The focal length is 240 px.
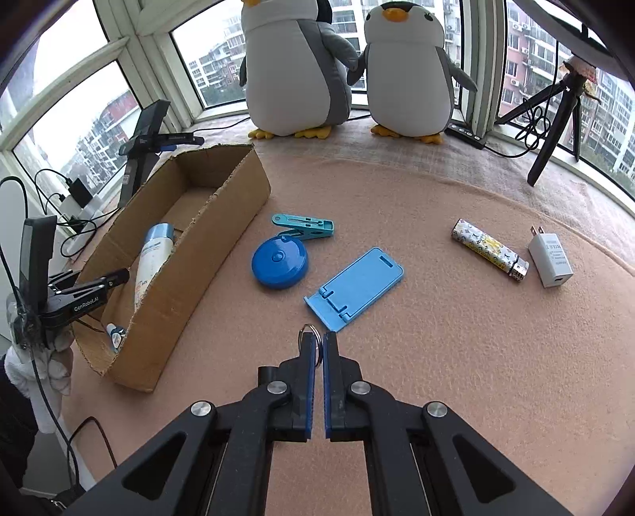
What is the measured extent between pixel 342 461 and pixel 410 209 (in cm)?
22.8

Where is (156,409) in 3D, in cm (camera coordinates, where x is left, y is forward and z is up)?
(15.2, 16.6, -12.5)

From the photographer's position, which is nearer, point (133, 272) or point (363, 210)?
point (363, 210)

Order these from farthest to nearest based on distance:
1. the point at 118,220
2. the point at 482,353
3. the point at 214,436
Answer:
the point at 118,220
the point at 482,353
the point at 214,436

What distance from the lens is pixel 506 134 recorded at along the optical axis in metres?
0.264

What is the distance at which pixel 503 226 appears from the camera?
0.196 meters

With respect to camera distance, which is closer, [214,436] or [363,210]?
[214,436]

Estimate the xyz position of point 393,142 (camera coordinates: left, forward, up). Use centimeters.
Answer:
(-10.4, 29.7, 18.7)

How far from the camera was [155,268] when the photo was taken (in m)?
0.207

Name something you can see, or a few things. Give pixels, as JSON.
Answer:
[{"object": "key ring", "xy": [320, 345]}]

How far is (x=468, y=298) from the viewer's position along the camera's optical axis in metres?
0.171

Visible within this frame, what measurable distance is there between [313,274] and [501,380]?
179 mm

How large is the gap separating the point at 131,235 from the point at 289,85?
305 mm

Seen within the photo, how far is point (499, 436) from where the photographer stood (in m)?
0.111

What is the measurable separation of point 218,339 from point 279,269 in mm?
81

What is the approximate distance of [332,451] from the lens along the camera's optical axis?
5.31 inches

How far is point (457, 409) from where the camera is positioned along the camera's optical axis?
13.2cm

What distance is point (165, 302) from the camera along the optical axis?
0.556 feet
